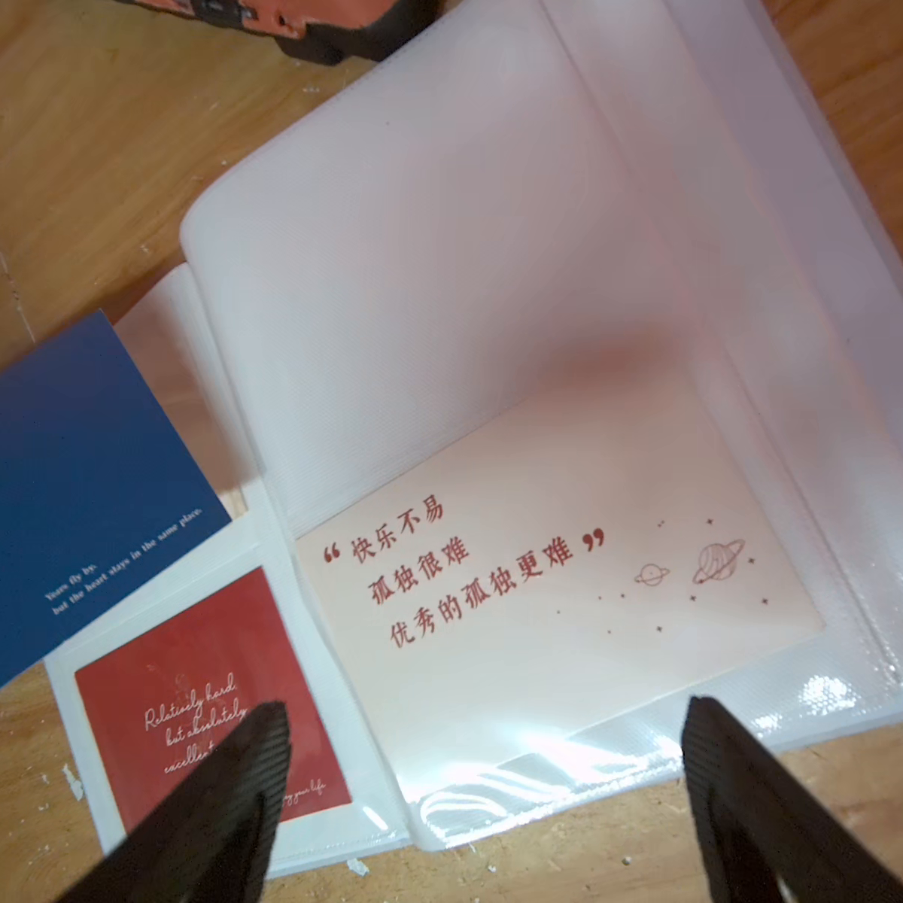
The card at pixel x=40, y=497: left or right of the hand? -> left
Compute the depth of the card at pixel x=40, y=497 in camera coordinates. A rough figure will do. -> 20 centimetres
